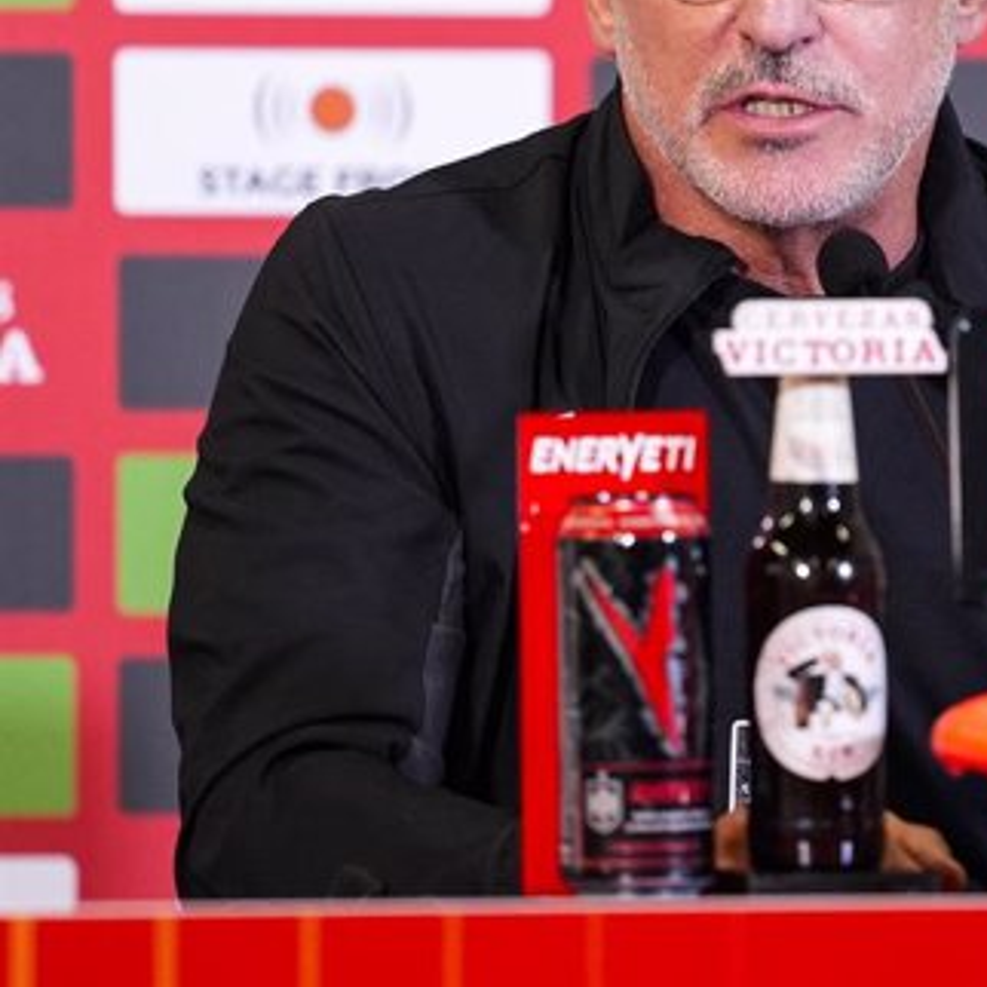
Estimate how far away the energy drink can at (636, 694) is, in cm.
521.5
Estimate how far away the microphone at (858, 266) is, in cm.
548.0
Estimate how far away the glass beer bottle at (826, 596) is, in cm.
522.6
